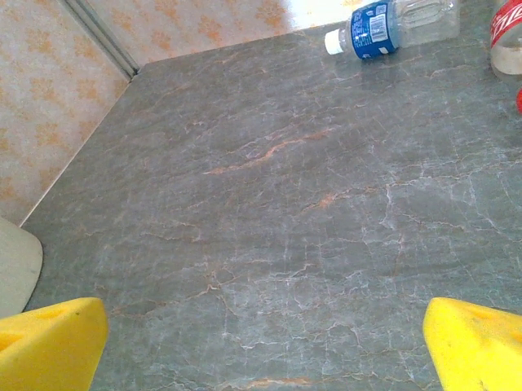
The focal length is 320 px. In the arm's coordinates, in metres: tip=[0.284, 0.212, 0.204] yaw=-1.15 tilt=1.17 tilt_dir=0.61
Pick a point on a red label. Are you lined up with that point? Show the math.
Red label: at (508, 16)
Spot straight below the gripper: (372, 390)
Error right in the image ≈ 0.199 m
Error up in the image ≈ 0.289 m
Image right, in the arm's axes = (cos(yaw), sin(yaw)) = (cos(-1.15), sin(-1.15)) = (0.408, -0.913)
Image up, in the arm's axes = (-sin(yaw), cos(yaw)) = (0.913, 0.408)
Move = error right × image right + error up × image up = 0.199 × (0.408, -0.913) + 0.289 × (0.913, 0.408) = (0.345, -0.064) m
Target = tip + move = (0.284, 0.212) + (0.345, -0.064) = (0.629, 0.148) m
Length of the move = √(0.345² + (-0.064)²) = 0.351 m
Lined up (within 0.02 m)? 0.351 ≥ 0.02, so no
